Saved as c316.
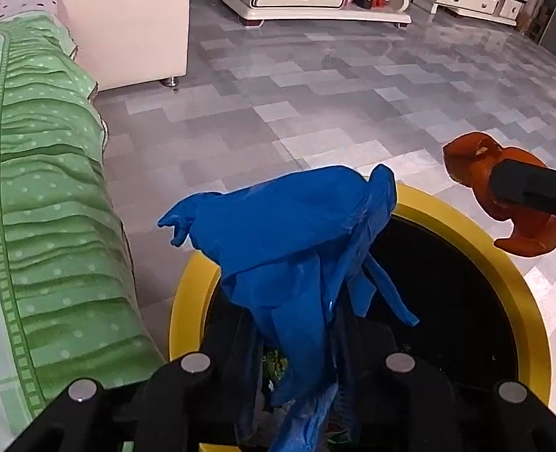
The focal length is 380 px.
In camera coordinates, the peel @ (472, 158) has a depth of 0.165 m.
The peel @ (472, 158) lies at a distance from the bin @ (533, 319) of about 0.166 m.
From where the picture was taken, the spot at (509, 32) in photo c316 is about 3.337 m away.
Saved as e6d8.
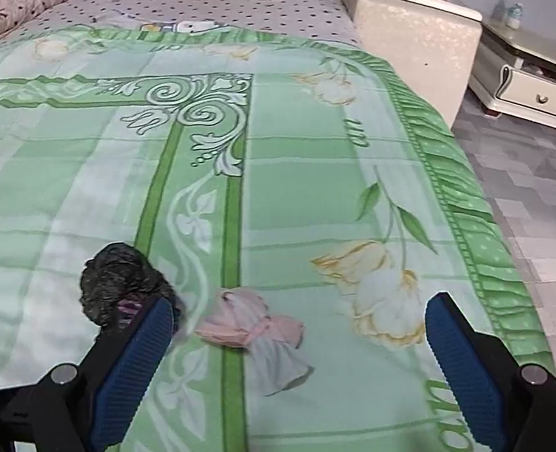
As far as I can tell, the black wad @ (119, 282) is 0.248 m from the camera.
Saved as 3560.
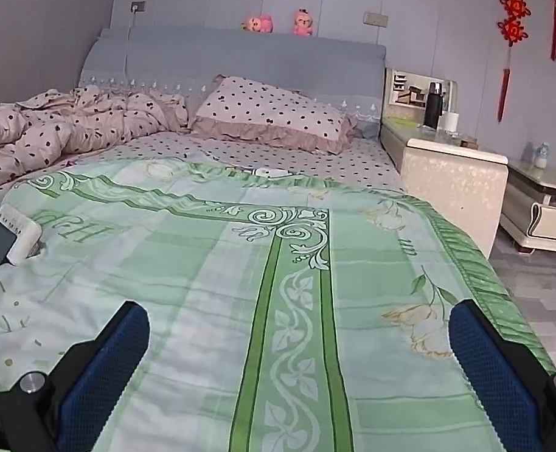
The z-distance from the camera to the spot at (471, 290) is 0.508 m.
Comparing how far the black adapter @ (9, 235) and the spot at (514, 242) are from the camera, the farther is the spot at (514, 242).
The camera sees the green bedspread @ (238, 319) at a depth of 0.454 m.
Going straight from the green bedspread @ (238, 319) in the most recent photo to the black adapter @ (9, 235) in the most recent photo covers 0.403 m.
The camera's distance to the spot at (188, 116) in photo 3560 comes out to 1.853 m.
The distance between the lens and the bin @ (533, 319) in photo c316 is 0.237 m.
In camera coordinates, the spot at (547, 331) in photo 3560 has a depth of 1.191 m.
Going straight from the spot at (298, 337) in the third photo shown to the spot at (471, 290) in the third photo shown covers 0.279 m.
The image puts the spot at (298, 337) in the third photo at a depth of 0.432 m.
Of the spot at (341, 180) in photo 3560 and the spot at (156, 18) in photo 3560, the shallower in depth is the spot at (341, 180) in photo 3560.
